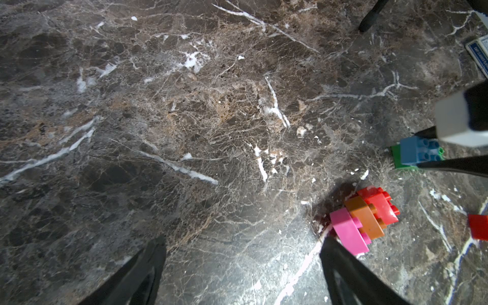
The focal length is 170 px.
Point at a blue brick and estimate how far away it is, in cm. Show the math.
Pixel: (419, 149)
Endpoints: (417, 136), (421, 162)
Span in the image = √((421 - 417)² + (162 - 136)²) = 26 px
Actual span ≈ 3.0 cm
Depth = focal length × actual span / span in the image = 170 × 3.0 / 26 = 19.6 cm
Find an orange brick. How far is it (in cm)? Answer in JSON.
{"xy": [358, 208], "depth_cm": 18.1}
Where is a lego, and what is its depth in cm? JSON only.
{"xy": [346, 225], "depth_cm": 17.4}
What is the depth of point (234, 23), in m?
0.242
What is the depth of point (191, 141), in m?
0.188
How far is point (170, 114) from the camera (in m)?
0.190
